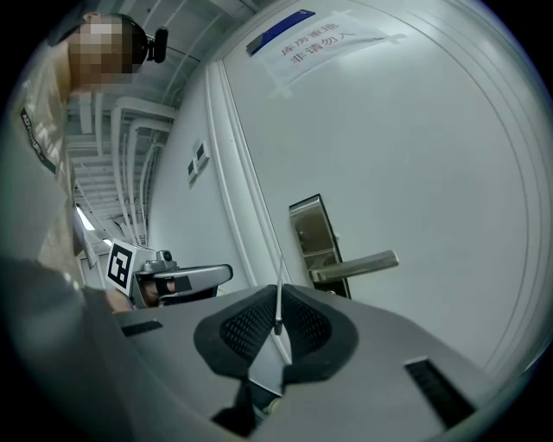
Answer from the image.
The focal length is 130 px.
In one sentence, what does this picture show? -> It is a fisheye view of a gripper near the handle of a closed door, with a person standing at the left.
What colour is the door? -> White
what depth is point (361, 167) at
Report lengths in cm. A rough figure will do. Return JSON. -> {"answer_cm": 19}
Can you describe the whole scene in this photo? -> A gripper with dark, textured fingertips is in front of a closed white door with a metal lever handle and a paper sign with Chinese text. On the left, a person whose face is blurred is wearing a head-mounted device, near another device bearing a black-and-white square marker. Pipes run along the ceiling in the background.
